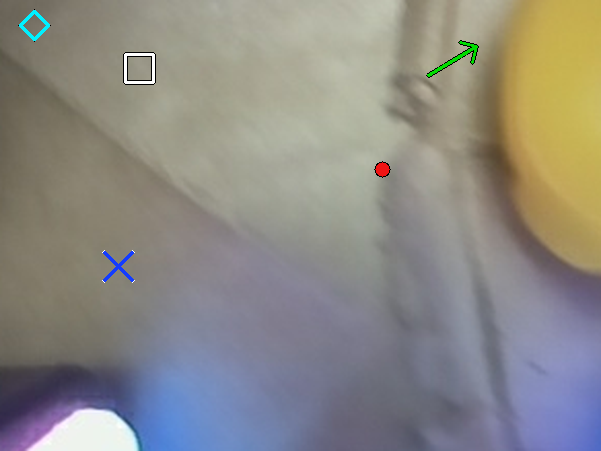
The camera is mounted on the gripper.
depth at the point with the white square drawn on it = 7.5 centimeters
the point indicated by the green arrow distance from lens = 7.2 centimeters
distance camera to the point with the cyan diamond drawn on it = 7.6 centimeters
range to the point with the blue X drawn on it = 7.6 centimeters
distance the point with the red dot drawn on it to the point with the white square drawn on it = 2.9 centimeters
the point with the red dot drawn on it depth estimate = 7.3 centimeters
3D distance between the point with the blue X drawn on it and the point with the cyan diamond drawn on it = 2.8 centimeters
